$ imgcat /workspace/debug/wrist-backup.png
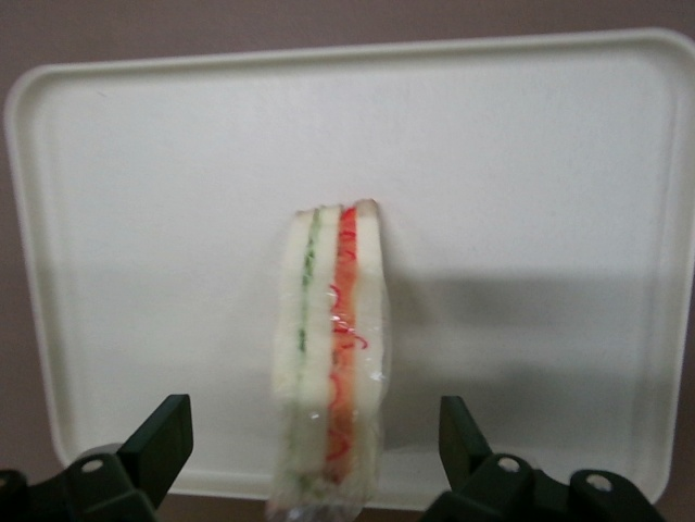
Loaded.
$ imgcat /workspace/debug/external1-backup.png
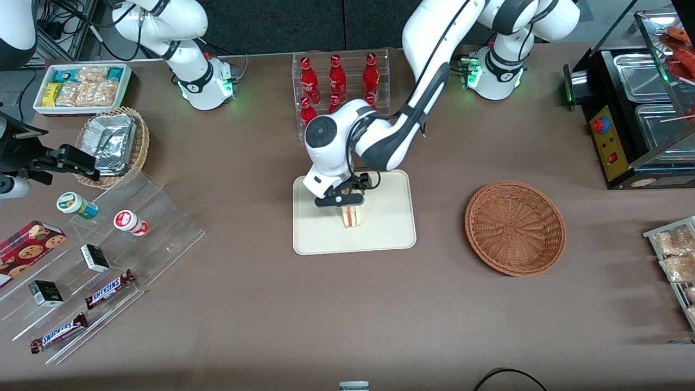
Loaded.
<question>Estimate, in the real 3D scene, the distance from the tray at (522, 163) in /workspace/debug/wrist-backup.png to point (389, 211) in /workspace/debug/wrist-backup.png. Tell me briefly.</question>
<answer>~75 millimetres</answer>
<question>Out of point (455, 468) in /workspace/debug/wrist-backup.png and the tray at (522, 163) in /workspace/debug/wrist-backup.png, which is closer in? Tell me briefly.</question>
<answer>Point (455, 468) in /workspace/debug/wrist-backup.png.</answer>
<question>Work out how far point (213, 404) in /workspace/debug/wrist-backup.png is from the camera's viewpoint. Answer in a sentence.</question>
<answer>The camera is 272 millimetres from point (213, 404) in /workspace/debug/wrist-backup.png.</answer>
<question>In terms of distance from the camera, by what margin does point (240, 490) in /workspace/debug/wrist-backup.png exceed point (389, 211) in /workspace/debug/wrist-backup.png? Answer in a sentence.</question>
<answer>Depth difference is 38 millimetres.</answer>
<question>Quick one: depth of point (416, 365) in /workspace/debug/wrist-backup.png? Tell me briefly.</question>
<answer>Approximately 252 millimetres.</answer>
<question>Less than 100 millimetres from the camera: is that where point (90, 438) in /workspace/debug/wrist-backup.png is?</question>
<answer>no</answer>
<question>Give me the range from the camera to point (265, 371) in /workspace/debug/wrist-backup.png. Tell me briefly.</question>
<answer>Depth: 264 millimetres.</answer>
